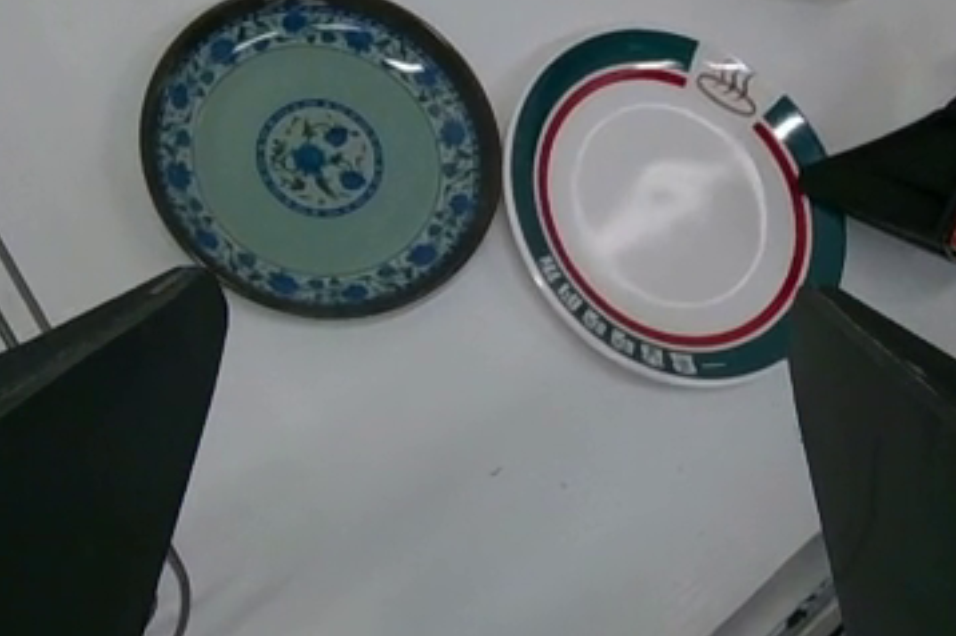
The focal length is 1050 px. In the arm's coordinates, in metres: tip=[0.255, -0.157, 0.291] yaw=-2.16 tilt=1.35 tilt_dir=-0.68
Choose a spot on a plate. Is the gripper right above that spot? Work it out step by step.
Plate: pixel (668, 231)
Going straight down, the gripper lands at: (240, 528)
Gap right in the picture ≈ 0.179 m
Gap up in the picture ≈ 0.145 m
Picture right, in the arm's axes = (cos(yaw), sin(yaw)) = (cos(-2.16), sin(-2.16)) = (-0.556, -0.831)
Picture up, in the arm's axes = (-sin(yaw), cos(yaw)) = (0.831, -0.556)
Move = gap right * picture right + gap up * picture up = 0.179 * (-0.556, -0.831) + 0.145 * (0.831, -0.556) = (0.021, -0.229) m
Goal = tip + move = (0.255, -0.157) + (0.021, -0.229) = (0.276, -0.386) m
Distance to move = sqrt(0.021^2 + (-0.229)^2) = 0.230 m
Lined up (within 0.02 m)? 0.230 >= 0.02, so no
